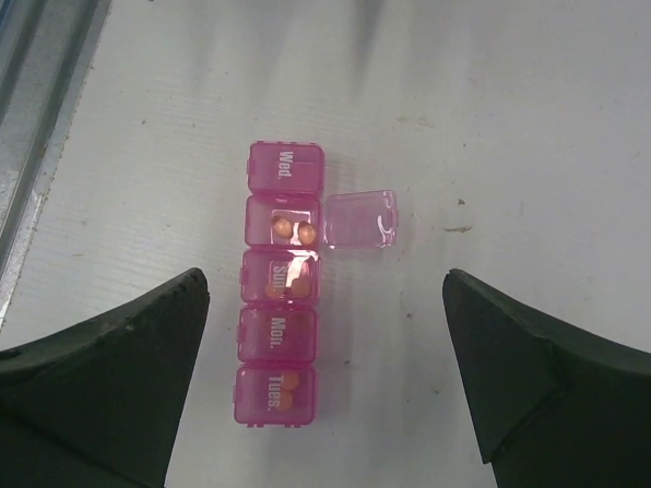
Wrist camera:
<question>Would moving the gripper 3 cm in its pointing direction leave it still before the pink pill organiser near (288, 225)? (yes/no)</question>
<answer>Yes</answer>
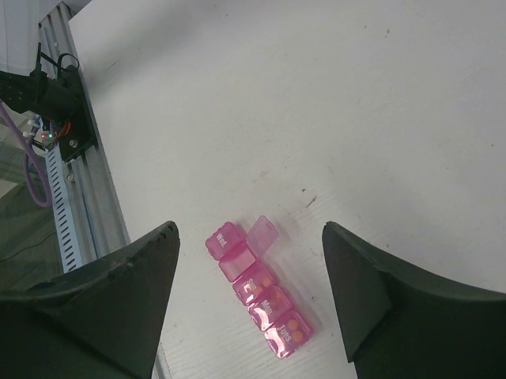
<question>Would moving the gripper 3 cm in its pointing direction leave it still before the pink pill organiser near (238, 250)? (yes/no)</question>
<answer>Yes</answer>
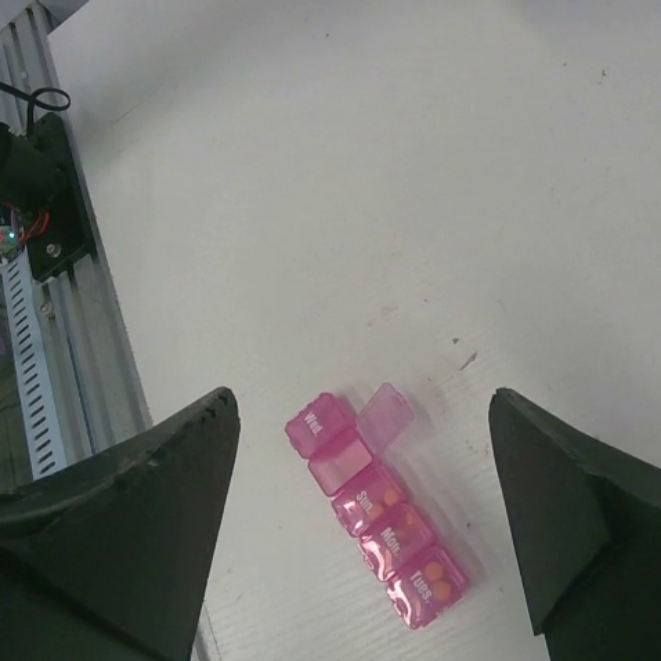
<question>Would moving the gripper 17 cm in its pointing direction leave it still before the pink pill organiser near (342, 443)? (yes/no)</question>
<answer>No</answer>
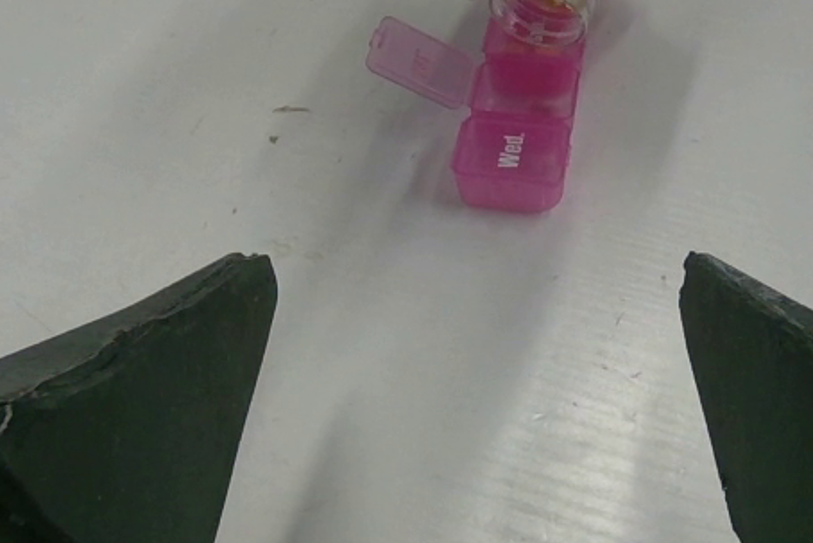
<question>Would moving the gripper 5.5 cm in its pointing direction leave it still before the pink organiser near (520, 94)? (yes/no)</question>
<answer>Yes</answer>
